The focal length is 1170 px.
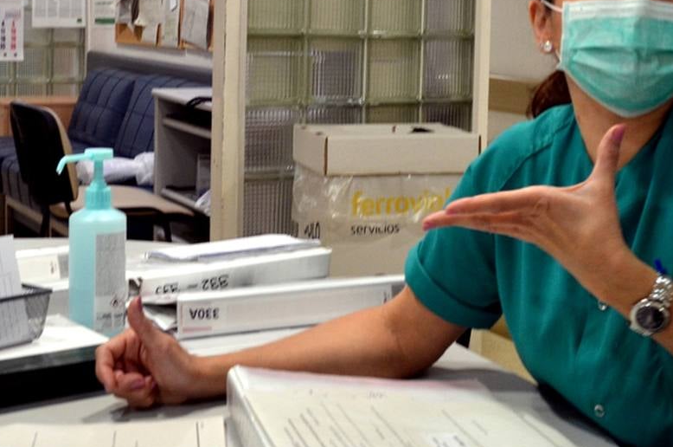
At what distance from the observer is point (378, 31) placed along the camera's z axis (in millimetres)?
3854

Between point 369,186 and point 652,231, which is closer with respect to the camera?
point 652,231

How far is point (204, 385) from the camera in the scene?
1.47 meters

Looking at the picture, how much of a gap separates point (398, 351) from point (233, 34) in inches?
86.1

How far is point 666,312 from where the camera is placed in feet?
3.77

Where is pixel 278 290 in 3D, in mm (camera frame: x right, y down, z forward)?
(-88, 100, 1761)

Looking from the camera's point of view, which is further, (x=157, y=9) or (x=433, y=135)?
(x=157, y=9)

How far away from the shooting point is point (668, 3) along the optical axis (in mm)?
1356

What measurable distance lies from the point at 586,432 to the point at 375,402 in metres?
0.24

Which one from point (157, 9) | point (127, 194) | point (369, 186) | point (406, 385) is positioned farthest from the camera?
point (157, 9)

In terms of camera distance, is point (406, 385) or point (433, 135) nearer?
point (406, 385)

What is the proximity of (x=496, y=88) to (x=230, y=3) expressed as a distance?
3.65m

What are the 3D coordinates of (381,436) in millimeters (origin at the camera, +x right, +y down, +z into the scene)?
(46, 216, 1201)

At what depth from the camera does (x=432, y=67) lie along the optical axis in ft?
13.1

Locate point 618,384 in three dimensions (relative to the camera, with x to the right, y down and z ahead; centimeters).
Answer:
(31, 18, 128)

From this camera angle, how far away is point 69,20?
802 centimetres

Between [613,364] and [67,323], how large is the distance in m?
0.78

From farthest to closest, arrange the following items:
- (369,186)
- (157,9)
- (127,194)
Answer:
(157,9), (127,194), (369,186)

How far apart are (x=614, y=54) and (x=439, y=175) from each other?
2240mm

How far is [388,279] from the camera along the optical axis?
1814 millimetres

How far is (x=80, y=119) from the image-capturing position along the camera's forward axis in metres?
7.35

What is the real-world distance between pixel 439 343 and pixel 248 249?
23.8 inches

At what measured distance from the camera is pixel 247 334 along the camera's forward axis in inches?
68.6
